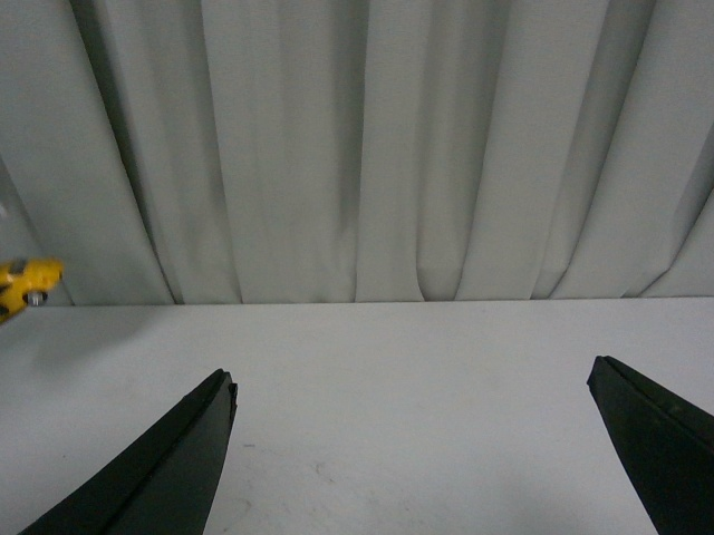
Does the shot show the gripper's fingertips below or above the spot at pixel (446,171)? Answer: below
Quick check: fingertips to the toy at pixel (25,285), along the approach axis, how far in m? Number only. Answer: 0.236
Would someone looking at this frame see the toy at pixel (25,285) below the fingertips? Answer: no
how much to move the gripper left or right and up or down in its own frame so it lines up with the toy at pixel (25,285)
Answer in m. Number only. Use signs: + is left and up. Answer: [0.287, -0.124]
